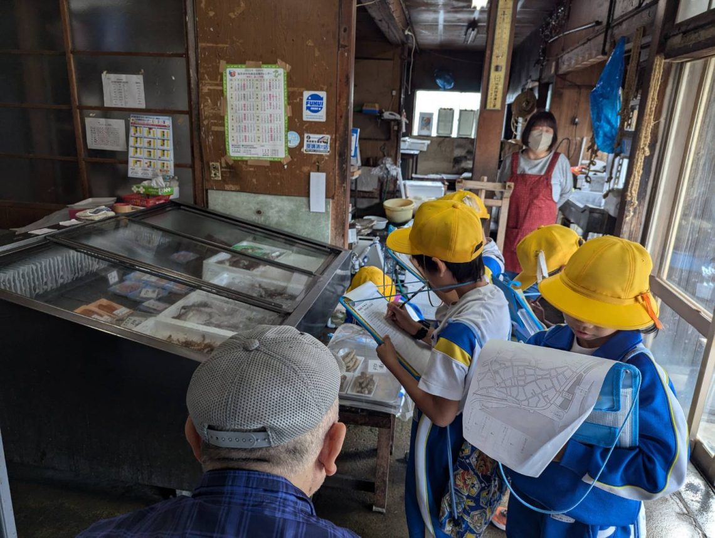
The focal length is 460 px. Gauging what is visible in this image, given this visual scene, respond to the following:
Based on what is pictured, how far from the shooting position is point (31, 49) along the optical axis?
405 centimetres

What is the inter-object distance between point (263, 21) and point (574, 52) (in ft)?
16.3

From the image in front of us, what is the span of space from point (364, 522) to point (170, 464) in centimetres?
113

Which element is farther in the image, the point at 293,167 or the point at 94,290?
the point at 293,167

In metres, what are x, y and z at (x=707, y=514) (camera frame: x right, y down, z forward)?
(2.09, 1.46, 2.76)

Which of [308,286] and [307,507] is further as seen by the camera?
[308,286]

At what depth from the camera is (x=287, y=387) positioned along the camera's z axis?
94cm

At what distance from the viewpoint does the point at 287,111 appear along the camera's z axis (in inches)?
151

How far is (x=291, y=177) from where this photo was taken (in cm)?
401

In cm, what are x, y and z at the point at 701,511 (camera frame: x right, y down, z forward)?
(207, 146, 278)

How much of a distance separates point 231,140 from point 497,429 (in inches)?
133

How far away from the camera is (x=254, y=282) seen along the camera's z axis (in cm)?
308

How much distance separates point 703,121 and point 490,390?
10.9 feet

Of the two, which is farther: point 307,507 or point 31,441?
point 31,441

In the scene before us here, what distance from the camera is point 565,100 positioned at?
7719 mm

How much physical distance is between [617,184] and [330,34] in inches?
137

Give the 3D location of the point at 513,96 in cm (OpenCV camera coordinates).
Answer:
(420, -466, 1247)

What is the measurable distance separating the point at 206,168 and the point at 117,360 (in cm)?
232

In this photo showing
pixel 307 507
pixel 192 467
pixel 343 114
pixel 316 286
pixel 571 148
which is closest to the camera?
pixel 307 507

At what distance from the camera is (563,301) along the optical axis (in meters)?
1.54

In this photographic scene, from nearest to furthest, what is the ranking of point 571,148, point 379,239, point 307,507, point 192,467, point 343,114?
point 307,507 < point 192,467 < point 343,114 < point 379,239 < point 571,148

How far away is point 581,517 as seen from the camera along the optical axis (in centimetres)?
144

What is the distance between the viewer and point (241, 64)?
3.77m
